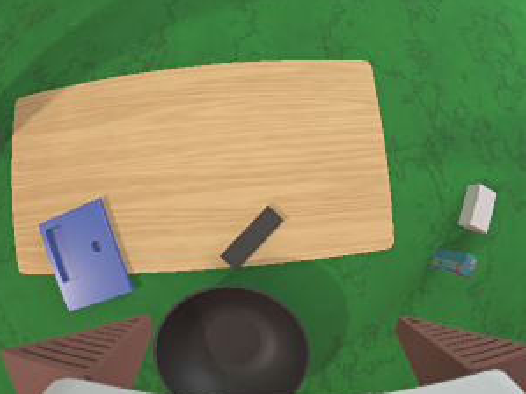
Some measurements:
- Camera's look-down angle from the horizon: 85°
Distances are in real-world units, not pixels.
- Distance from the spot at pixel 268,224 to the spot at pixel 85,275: 21 cm
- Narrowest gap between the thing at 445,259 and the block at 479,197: 4 cm
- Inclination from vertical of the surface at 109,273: 90°
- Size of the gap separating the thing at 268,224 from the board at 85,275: 10 cm
